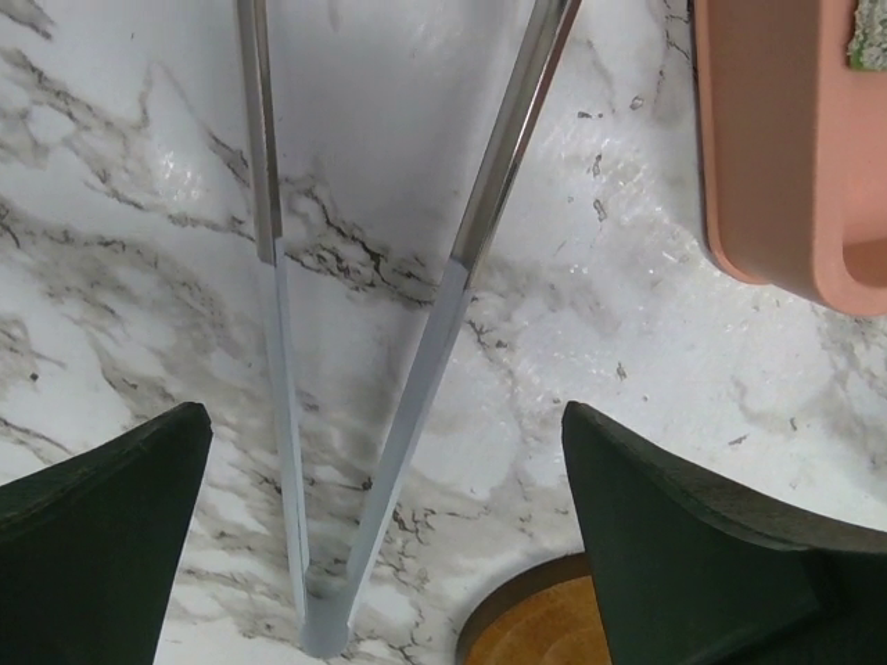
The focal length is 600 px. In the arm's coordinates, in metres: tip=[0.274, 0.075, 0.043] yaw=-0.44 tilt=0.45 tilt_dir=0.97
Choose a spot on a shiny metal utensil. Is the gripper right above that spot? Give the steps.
Shiny metal utensil: pixel (323, 610)
Where the gripper would land: (378, 354)
Offset right in the image ≈ -0.023 m
Offset up in the image ≈ -0.109 m
Image right, in the arm's axes = (cos(yaw), sin(yaw)) = (cos(-0.44), sin(-0.44)) = (0.905, -0.426)
Image up, in the arm's axes = (-sin(yaw), cos(yaw)) = (0.426, 0.905)
Move = offset right · image right + offset up · image up = -0.023 · (0.905, -0.426) + (-0.109) · (0.426, 0.905) = (-0.067, -0.089) m
Goal = tip + move = (0.274, 0.075) + (-0.067, -0.089) = (0.207, -0.014) m
Distance to move = √((-0.067)² + (-0.089)²) = 0.111 m
Lined up (within 0.02 m)? 0.111 ≥ 0.02, so no
